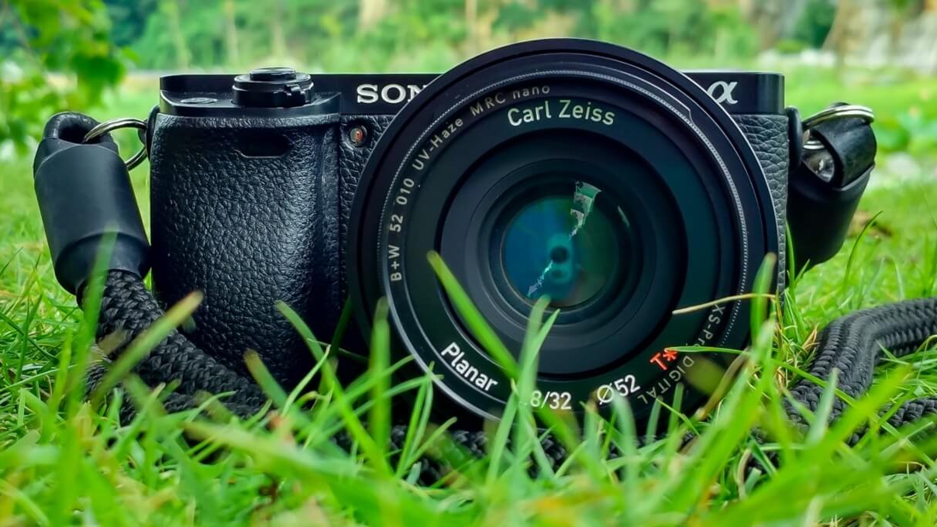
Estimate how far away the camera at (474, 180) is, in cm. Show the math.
Opposite edges: (31, 170), (874, 170)
Actual size ≈ 12.9 cm
Apparent size = 874 - 31 = 843 px
Focal length ≈ 2240 px
Distance from the camera = focal length × actual size / apparent size = 2240 × 12.9 / 843 = 34.3 cm
